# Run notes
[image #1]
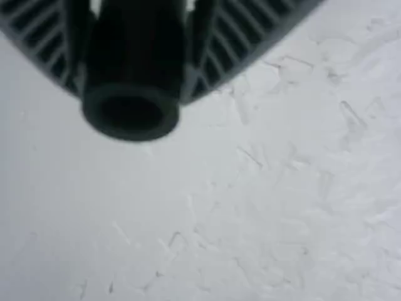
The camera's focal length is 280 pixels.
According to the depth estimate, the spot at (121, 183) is 23cm from the camera.
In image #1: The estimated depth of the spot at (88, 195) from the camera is 23cm.
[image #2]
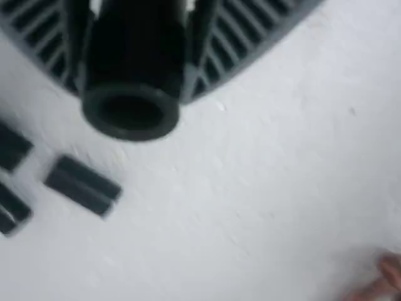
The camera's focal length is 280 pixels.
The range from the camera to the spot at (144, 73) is 8cm.
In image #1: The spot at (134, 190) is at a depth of 23cm.
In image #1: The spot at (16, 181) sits 24cm from the camera.
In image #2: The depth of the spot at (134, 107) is 9cm.
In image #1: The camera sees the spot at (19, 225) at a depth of 24cm.
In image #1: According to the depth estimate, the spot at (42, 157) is 24cm from the camera.
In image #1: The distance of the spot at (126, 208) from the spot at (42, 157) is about 8cm.
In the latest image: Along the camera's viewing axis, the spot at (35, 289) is 23cm out.
